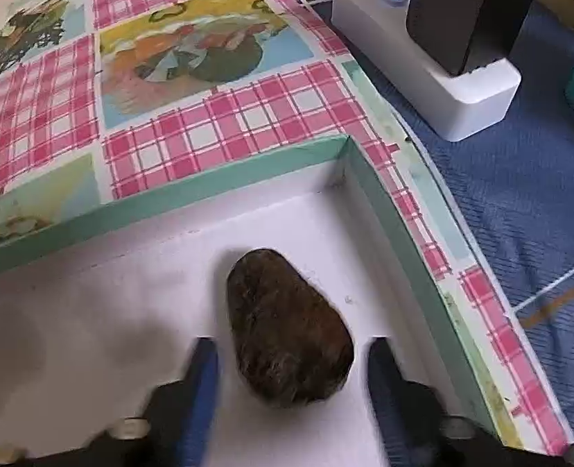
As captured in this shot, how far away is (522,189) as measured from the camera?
17.1cm

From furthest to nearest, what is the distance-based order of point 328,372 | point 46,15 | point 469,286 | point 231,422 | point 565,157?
point 46,15 → point 565,157 → point 469,286 → point 231,422 → point 328,372

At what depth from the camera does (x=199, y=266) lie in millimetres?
160

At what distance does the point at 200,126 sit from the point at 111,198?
5.1 cm

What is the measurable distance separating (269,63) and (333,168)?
3.01 inches

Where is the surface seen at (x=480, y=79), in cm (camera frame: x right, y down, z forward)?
(8.8, -7.1, 17.2)

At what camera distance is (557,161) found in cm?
17.8

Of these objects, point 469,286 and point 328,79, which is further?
point 328,79

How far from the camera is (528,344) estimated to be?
142mm

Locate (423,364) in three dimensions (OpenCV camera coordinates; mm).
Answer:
(48, 45, 138)

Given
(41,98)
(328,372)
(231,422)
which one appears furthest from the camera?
(41,98)

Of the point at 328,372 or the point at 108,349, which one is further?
the point at 108,349

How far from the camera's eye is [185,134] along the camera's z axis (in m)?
0.18

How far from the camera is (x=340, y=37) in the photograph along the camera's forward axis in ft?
0.72

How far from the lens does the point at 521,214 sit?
0.17 metres

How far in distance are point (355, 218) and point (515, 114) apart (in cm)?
11.3

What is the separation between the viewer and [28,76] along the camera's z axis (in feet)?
0.75

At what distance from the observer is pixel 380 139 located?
7.11 inches

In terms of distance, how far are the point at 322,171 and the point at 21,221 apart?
0.455 feet

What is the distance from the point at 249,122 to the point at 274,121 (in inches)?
0.43

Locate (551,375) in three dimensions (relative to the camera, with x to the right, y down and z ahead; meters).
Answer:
(0.102, 0.054, 0.135)

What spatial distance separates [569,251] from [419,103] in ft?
0.32
